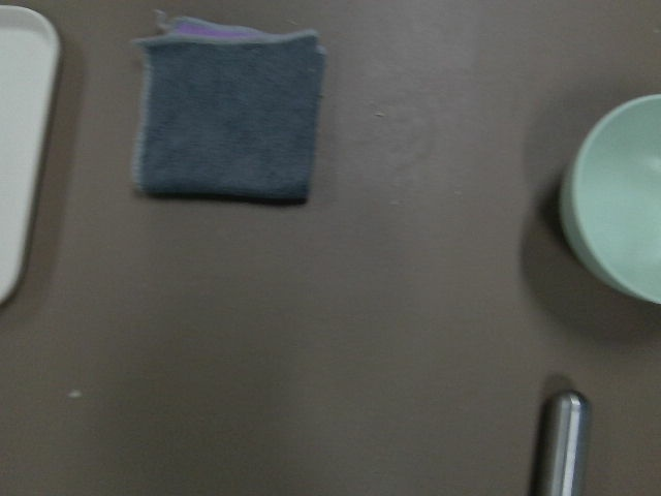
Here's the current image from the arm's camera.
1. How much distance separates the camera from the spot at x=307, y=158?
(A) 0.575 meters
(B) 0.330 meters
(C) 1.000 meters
(B)
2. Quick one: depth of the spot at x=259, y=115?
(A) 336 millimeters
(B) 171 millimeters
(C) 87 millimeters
(A)
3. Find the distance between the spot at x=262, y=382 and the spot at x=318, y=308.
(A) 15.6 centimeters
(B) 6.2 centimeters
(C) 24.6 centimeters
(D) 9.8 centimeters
(B)
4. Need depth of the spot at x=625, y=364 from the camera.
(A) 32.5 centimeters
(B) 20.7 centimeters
(A)
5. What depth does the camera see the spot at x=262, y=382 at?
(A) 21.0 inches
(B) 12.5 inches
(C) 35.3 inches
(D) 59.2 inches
(B)
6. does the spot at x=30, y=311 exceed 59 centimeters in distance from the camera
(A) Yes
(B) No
(B)
